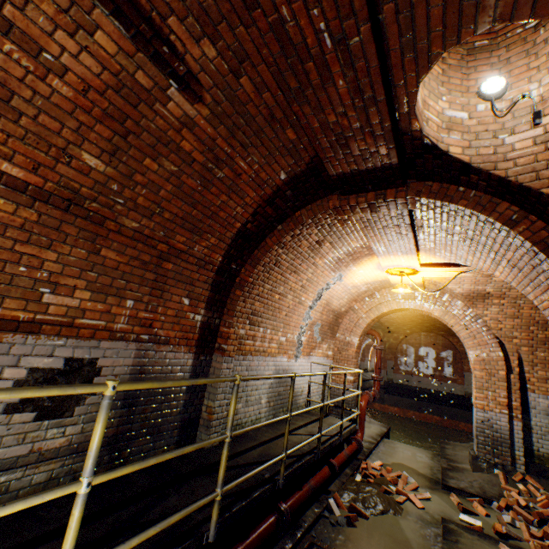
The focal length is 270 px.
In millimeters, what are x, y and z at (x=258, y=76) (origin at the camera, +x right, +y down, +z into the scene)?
(-139, -1736, 2410)

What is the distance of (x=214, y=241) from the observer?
385 centimetres

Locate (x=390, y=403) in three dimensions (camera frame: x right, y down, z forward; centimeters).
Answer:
(805, 894, 1902)

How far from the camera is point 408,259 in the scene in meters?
5.98

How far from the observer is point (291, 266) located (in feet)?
17.9

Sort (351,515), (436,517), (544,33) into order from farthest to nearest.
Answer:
1. (436,517)
2. (351,515)
3. (544,33)

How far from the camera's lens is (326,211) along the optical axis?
4078mm

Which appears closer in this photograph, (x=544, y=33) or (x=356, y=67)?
(x=356, y=67)

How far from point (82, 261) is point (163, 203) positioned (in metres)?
0.99

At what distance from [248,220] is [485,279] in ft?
20.2

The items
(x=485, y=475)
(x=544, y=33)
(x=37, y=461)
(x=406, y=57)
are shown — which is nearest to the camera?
(x=406, y=57)

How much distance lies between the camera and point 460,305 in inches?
307

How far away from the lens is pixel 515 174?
8.63 ft

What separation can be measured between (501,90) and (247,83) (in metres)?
2.62

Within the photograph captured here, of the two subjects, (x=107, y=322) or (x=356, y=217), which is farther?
(x=356, y=217)

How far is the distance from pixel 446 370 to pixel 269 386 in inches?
762

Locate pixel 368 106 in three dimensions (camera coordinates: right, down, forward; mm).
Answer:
(839, -1499, 2453)

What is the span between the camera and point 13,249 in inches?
88.7

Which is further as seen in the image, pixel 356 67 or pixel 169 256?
pixel 169 256

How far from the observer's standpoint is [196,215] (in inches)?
135

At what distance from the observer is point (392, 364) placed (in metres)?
21.5

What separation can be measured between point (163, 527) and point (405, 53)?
12.6 ft

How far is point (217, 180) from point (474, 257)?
4418 mm
